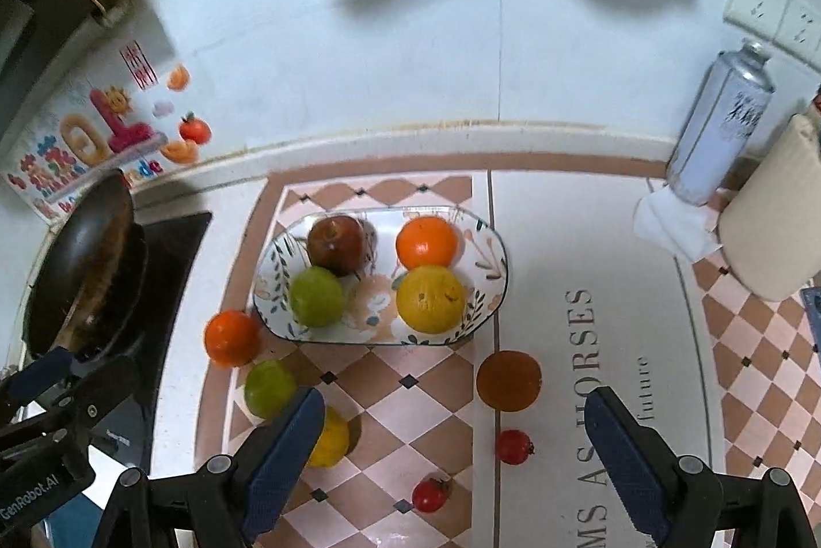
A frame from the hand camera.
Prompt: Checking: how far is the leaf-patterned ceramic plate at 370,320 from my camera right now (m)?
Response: Looks like 0.355 metres.

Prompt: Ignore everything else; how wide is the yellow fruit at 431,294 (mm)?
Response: Something like 60 millimetres.

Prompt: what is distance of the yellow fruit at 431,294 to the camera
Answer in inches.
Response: About 11.8 inches.

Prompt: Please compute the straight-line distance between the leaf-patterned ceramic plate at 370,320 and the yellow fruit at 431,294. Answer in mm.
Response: It comes to 90 millimetres.

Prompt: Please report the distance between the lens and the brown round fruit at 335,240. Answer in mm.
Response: I'd estimate 339 millimetres.

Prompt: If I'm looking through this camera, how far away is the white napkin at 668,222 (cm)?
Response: It's roughly 38.4 centimetres from the lens.

